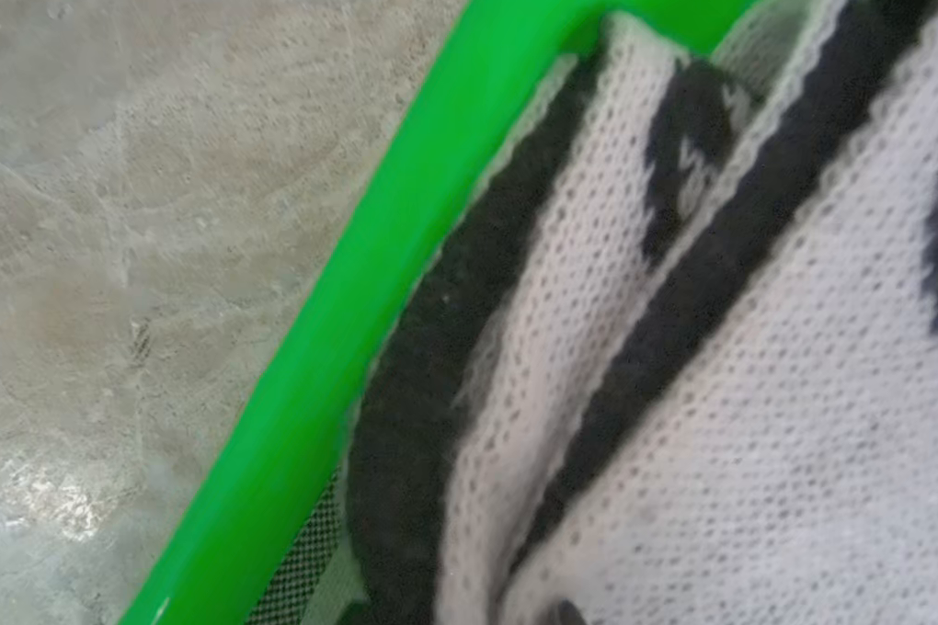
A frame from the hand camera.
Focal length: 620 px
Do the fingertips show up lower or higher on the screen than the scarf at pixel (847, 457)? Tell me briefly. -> The fingertips are lower in the picture.
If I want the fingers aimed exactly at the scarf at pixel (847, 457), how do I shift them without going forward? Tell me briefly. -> 63mm to the right and 13mm up should do it.
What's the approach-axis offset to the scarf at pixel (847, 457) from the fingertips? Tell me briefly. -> Looks like 16mm.
